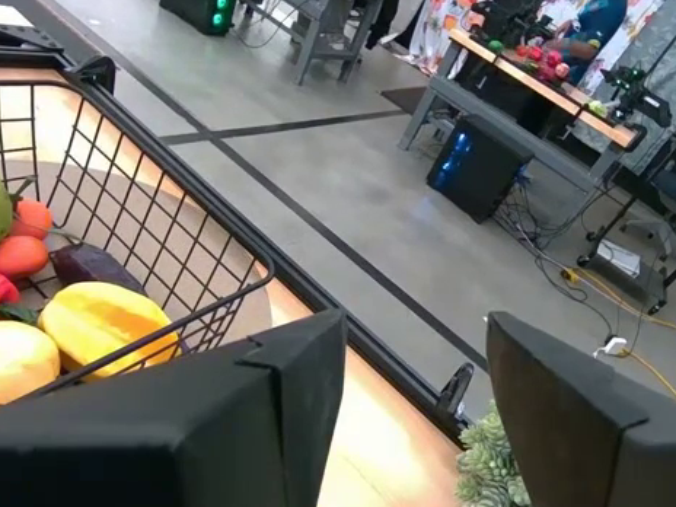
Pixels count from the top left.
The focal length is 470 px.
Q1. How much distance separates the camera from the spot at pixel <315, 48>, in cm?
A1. 296.3 cm

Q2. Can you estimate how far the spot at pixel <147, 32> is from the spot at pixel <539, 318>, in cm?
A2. 266.4 cm

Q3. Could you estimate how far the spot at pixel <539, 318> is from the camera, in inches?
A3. 82.6 in

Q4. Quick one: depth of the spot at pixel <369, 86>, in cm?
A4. 363.6 cm

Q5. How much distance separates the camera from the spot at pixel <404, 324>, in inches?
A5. 68.0 in

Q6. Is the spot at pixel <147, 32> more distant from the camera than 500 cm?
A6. no

